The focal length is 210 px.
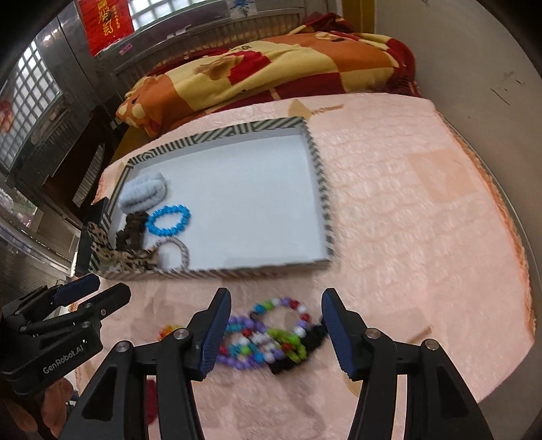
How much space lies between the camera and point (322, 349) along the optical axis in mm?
176

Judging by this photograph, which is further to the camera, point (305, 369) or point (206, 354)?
point (305, 369)

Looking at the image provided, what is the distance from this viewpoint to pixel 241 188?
10.58 inches

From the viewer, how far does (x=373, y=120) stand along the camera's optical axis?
11.88 inches

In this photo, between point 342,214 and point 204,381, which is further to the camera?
point 342,214

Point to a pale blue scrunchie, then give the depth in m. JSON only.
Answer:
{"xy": [144, 193], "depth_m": 0.260}

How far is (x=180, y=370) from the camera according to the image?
54mm

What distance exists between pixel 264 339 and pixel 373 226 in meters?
0.17

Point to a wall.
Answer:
[457, 44]

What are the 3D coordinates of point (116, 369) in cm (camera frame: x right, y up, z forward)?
(-5.7, -4.7, 4.8)

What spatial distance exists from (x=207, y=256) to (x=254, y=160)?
15.3cm

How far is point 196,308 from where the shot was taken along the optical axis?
210mm

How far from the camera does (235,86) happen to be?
0.30 metres

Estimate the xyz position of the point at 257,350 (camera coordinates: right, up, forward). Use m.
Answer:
(-0.014, -0.102, 0.171)

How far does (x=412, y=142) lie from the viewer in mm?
274

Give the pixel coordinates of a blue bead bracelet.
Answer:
(169,220)

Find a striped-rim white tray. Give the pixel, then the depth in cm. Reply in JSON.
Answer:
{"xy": [318, 162], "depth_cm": 22.8}

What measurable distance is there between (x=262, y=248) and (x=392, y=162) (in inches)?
9.08

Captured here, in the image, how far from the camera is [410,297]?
7.17 inches

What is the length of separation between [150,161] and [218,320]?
0.36 metres

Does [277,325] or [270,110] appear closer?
[277,325]
